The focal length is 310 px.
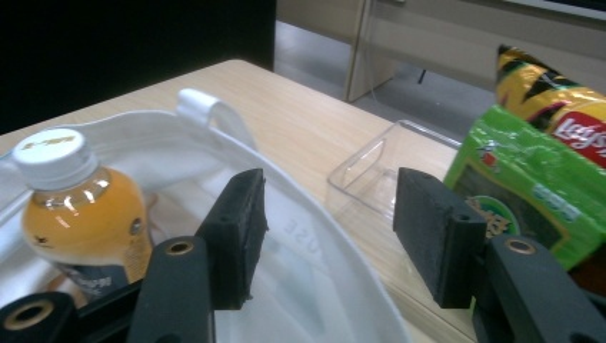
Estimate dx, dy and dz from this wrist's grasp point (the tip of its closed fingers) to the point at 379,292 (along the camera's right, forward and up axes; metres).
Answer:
(0.022, 0.013, -0.042)

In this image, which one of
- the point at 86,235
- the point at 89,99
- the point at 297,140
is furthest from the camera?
the point at 89,99

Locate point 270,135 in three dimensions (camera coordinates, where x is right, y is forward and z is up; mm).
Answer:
(-47, 458, 54)

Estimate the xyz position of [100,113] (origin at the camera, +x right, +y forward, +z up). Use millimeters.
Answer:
(-310, 474, 90)

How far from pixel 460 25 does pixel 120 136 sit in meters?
1.454

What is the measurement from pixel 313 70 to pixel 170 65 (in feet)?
3.498

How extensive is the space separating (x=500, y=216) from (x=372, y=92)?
175.6 cm

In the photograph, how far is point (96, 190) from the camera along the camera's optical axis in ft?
0.543

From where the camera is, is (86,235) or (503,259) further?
(86,235)

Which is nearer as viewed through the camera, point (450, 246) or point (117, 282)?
point (450, 246)

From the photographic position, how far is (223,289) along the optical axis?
0.071 metres

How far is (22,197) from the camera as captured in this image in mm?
209

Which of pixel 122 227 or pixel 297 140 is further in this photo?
pixel 297 140

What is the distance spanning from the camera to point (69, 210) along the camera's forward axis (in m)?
0.158

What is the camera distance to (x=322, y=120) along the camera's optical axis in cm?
49.8

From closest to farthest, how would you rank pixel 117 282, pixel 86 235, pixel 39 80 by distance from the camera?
pixel 86 235 < pixel 117 282 < pixel 39 80

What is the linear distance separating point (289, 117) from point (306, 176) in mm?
141

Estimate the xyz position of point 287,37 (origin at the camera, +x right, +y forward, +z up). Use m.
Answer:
(-0.122, 2.572, 1.112)

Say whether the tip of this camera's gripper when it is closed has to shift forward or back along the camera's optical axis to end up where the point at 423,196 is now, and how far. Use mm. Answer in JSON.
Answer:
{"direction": "back", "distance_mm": 30}

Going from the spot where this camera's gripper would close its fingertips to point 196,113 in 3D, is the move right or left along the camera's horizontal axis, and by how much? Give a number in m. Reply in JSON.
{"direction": "left", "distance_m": 0.069}

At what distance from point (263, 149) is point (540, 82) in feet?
1.017

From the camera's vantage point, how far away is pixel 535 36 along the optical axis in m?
1.157

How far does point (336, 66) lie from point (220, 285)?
228.3 centimetres

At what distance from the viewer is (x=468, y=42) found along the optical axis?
4.269 feet

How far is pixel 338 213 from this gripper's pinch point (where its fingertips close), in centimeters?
18.1

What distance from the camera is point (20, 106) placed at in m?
0.952

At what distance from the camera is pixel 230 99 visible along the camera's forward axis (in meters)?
0.530
